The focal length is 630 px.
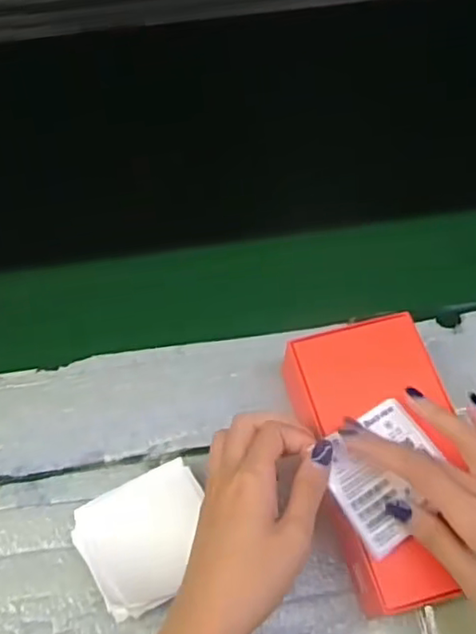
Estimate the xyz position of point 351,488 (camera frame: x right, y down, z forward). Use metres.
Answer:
(0.068, 0.102, 0.376)

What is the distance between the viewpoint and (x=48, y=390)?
18.59 inches

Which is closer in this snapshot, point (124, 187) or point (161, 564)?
point (161, 564)

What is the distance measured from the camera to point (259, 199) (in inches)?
35.91

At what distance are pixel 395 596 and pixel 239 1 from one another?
72.3cm

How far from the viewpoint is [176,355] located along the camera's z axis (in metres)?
0.492

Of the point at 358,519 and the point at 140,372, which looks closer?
the point at 358,519

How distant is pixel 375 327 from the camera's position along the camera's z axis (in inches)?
17.55

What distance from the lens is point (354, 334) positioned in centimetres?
44.3

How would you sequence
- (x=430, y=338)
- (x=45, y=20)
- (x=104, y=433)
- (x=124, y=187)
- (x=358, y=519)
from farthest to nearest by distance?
1. (x=124, y=187)
2. (x=45, y=20)
3. (x=430, y=338)
4. (x=104, y=433)
5. (x=358, y=519)

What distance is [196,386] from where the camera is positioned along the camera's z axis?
48.3 centimetres

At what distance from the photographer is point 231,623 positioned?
31.3 cm

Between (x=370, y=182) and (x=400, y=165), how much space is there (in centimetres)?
4.6

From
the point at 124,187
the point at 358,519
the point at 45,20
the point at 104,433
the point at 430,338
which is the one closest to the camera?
the point at 358,519

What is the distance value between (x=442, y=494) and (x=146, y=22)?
678 millimetres

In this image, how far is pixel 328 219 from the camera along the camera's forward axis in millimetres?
924

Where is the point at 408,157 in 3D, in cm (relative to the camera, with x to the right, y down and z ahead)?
(23.7, -22.2, 89.0)

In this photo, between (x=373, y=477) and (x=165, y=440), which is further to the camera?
(x=165, y=440)

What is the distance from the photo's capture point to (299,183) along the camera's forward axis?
90.9cm

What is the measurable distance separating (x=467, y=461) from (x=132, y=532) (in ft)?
0.692

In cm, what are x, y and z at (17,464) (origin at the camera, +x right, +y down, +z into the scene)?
(-15.9, 10.6, 44.9)

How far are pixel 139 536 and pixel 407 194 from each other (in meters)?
0.667

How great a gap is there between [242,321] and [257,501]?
1.994 feet
